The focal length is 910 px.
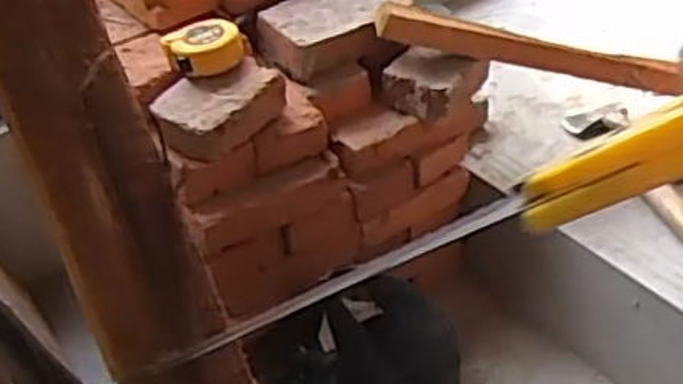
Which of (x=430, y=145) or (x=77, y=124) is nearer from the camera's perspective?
(x=77, y=124)

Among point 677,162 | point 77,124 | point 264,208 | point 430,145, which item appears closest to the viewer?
point 677,162

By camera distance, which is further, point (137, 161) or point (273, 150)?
point (273, 150)

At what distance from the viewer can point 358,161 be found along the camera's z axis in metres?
0.94

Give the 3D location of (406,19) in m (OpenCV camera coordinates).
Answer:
(0.065, -0.174, 0.915)

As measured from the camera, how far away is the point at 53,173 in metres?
0.43

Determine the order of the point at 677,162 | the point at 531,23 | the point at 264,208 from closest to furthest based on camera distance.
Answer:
the point at 677,162, the point at 264,208, the point at 531,23

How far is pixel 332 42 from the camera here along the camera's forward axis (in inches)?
36.36

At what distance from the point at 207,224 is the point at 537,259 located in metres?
0.42

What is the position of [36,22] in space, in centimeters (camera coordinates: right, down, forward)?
(-14.0, -7.8, 42.1)

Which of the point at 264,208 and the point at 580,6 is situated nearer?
the point at 264,208

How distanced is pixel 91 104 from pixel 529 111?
81.9 centimetres

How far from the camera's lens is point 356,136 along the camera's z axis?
931mm

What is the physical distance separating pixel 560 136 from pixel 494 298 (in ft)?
0.71

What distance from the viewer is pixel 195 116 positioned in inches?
32.38

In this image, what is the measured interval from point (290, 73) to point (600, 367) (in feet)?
1.58

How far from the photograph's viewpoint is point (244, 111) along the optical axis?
2.736 ft

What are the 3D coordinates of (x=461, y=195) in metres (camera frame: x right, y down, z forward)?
(0.141, 0.004, 1.063)

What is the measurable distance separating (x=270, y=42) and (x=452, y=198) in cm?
28.0

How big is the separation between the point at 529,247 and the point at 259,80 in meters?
0.40

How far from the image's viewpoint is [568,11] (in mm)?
1341

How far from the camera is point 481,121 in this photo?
1104 millimetres

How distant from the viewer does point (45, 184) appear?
44.0cm
